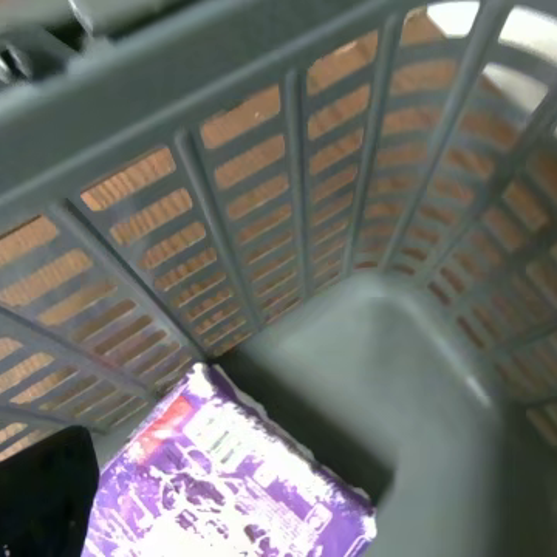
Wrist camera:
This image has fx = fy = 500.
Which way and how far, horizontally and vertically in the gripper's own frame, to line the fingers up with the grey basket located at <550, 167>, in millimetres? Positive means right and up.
(+86, +25)
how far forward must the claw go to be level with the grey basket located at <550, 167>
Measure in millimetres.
124
